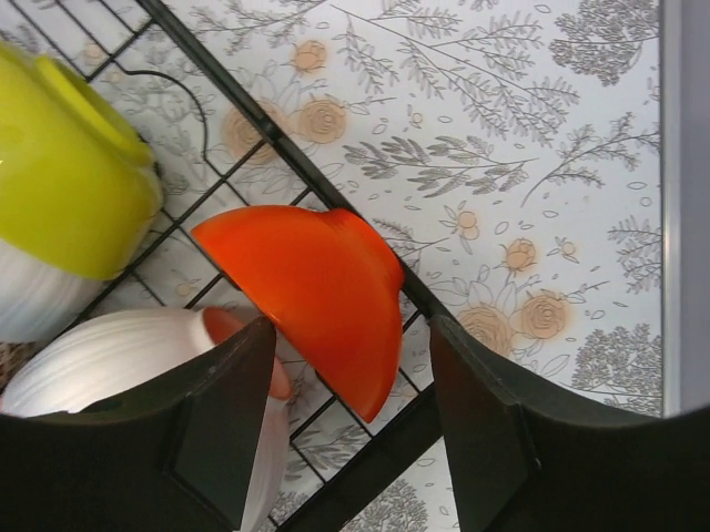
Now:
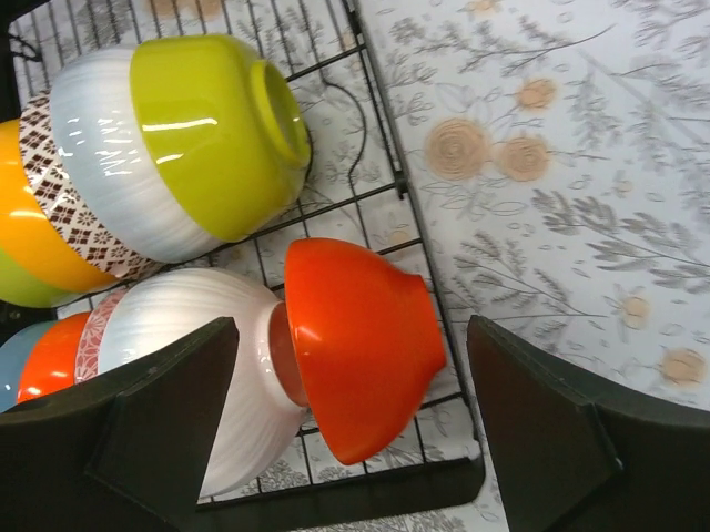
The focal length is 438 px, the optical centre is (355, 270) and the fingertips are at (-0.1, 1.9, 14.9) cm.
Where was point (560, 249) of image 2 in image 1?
[387, 193]
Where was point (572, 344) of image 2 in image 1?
[431, 274]
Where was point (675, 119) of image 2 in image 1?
[434, 46]
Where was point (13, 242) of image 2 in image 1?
out of view
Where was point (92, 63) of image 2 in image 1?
out of view
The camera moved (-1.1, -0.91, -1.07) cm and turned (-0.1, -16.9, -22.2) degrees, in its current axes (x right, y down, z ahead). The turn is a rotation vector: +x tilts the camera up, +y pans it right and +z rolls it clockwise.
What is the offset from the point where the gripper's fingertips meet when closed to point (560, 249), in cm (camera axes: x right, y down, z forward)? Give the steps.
Same point in image 1: (387, 193)
Lens distortion: small
Corrected for the turn = (387, 193) rotated by (0.1, 16.9, 22.2) degrees = (551, 232)
Parallax in y = 232 - 249 = -17 px
Pixels from centre = 232 - 270 = -38 px
Depth = (focal length * move down - pixels from centre * move ahead) / parallax = (438 * (-0.91) - (-38) * (-1.07)) / (-17) = (-398.58 - 40.66) / (-17) = -439.24 / (-17) = 25.8 cm
Right of the camera ~ 12.3 cm
Down from the camera ~ -1.3 cm
From the fingertips = (right, down, depth) - fingertips = (12.3, -1.3, 25.8) - (-0.1, 1.9, 14.9) = (12.4, -3.2, 10.9) cm
Between the fingers? no
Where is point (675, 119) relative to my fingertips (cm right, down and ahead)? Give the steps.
Same point in image 1: (434, 46)
Lens distortion: small
Corrected for the turn = (434, 46) rotated by (0.1, 16.9, 22.2) degrees = (671, 94)
Parallax in y = 94 - 119 = -25 px
Pixels from centre = 94 - 270 = -176 px
Depth = (focal length * move down - pixels from centre * move ahead) / parallax = (438 * (-0.91) - (-176) * (-1.07)) / (-25) = (-398.58 - 188.32) / (-25) = -586.9 / (-25) = 23.5 cm
Right of the camera ~ 17.4 cm
Down from the camera ~ -8.3 cm
From the fingertips = (right, down, depth) - fingertips = (17.4, -8.3, 23.5) - (-0.1, 1.9, 14.9) = (17.5, -10.2, 8.6) cm
Between the fingers? no
